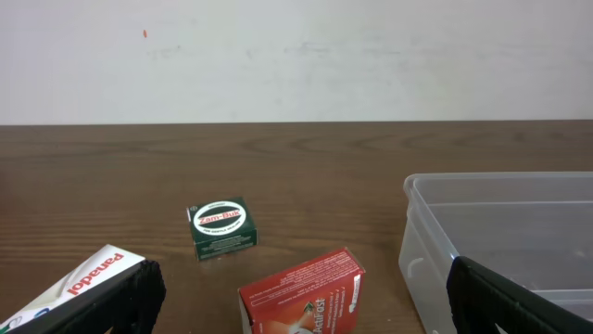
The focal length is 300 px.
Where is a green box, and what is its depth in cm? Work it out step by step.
Location: (223, 228)
Edges: (192, 234), (252, 220)
Span in the image = sqrt((252 - 192)**2 + (234 - 220)**2) = 62 px
Actual span ~ 6.2 cm
Depth = focal length * actual span / span in the image = 300 * 6.2 / 62 = 30.0 cm
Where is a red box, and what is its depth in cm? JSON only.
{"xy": [301, 301], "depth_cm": 19.5}
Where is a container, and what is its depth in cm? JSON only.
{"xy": [510, 219], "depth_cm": 30.0}
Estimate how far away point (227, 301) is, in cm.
26.9
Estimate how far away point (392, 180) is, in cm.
44.7
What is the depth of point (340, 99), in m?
0.602
